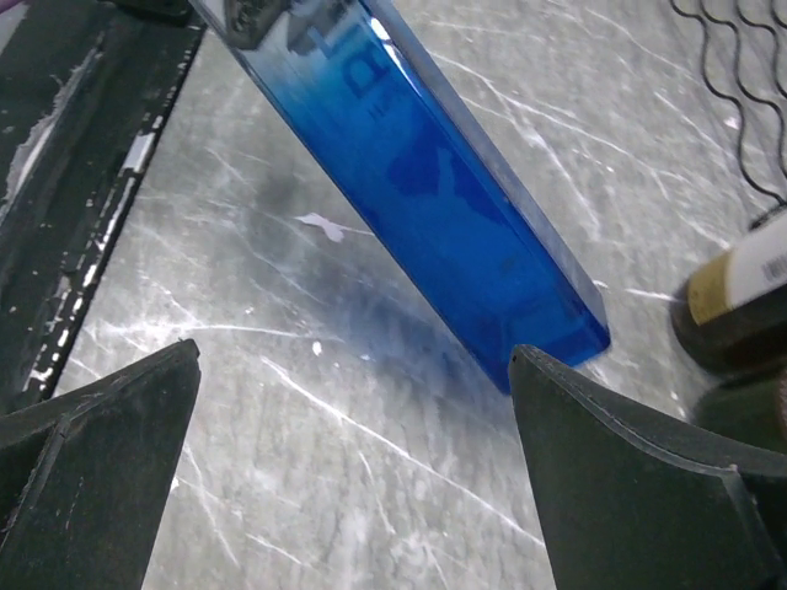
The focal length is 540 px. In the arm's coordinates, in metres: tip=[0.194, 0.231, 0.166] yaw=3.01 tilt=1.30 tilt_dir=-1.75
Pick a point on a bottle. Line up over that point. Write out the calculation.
Bottle: pixel (786, 294)
Where the gripper would land: (318, 445)
Gap right in the image ~ 0.234 m
Gap up in the image ~ 0.067 m
Image right, in the arm's axes = (cos(yaw), sin(yaw)) = (cos(3.01), sin(3.01)) = (-0.991, 0.131)
Image up, in the arm's axes = (-sin(yaw), cos(yaw)) = (-0.131, -0.991)
Move = gap right * image right + gap up * image up = 0.234 * (-0.991, 0.131) + 0.067 * (-0.131, -0.991) = (-0.241, -0.036) m
Goal = tip + move = (0.194, 0.231) + (-0.241, -0.036) = (-0.047, 0.195) m
Distance to move = sqrt((-0.241)**2 + (-0.036)**2) = 0.244 m
Lined up already (within 0.02 m)? 0.244 >= 0.02, so no
